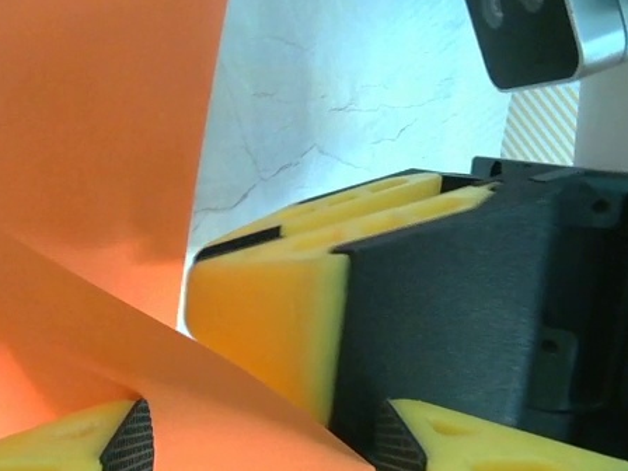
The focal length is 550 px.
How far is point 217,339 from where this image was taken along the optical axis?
0.107 metres

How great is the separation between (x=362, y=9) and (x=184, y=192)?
0.117 m

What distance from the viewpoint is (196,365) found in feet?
0.289

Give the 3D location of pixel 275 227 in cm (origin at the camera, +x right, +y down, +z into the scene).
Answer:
(-0.9, -0.2, 12.5)

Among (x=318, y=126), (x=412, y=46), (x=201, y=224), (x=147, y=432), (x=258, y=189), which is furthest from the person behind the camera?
(x=412, y=46)

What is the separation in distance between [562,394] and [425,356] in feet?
0.098

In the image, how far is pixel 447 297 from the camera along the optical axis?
9.5 cm

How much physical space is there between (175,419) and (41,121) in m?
0.061

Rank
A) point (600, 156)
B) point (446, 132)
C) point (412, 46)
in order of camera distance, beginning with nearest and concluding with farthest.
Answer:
point (600, 156)
point (412, 46)
point (446, 132)

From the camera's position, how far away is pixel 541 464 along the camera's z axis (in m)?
0.073

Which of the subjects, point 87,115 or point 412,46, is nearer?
point 87,115

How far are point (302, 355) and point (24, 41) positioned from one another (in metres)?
0.074

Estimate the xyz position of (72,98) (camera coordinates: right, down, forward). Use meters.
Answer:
(-0.048, -0.027, 0.104)

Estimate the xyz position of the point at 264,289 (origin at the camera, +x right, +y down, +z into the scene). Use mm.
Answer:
(-9, 10, 98)

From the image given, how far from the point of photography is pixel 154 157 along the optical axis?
0.425ft

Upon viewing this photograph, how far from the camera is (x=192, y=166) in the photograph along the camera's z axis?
14.3 centimetres

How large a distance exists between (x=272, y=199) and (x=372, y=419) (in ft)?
0.331

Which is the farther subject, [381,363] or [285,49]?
[285,49]

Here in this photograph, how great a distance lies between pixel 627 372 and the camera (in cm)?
10.6

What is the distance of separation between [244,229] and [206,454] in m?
0.052

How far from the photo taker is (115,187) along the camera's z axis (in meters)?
0.120

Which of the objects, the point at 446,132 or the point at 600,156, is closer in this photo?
the point at 600,156

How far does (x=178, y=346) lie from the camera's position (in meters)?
0.085
